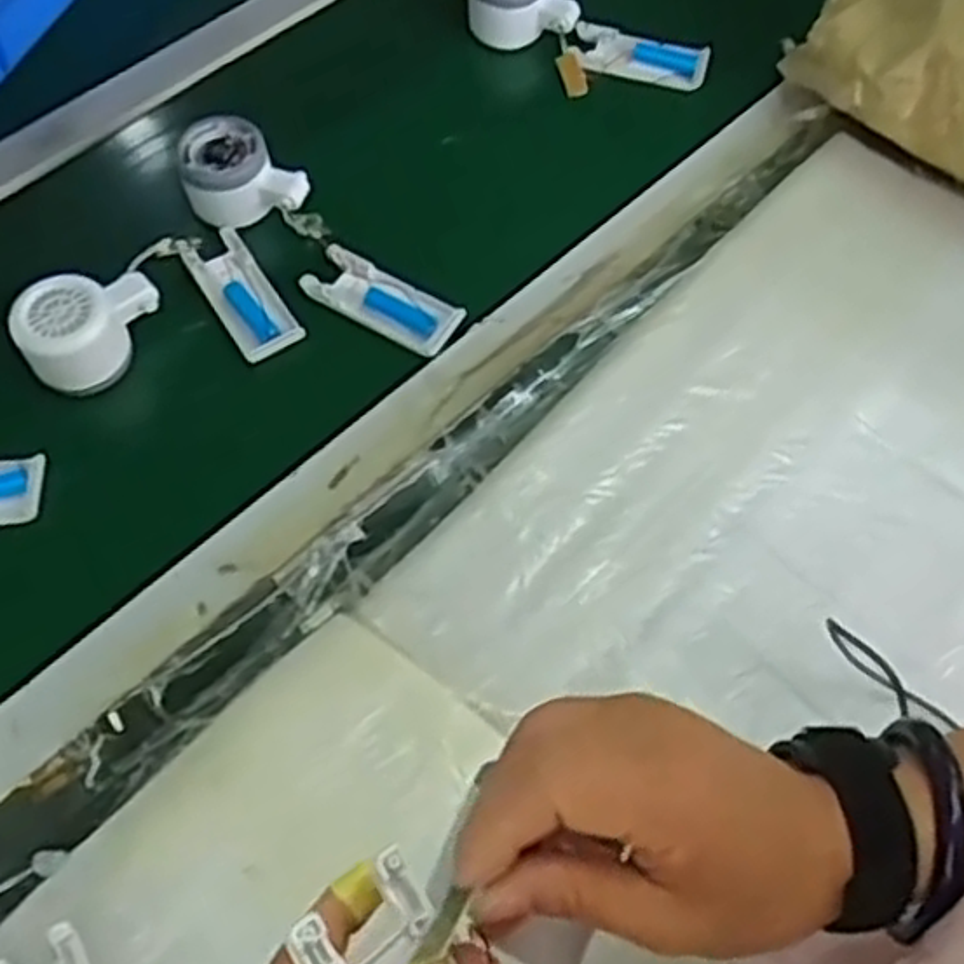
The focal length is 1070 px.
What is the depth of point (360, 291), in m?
0.671
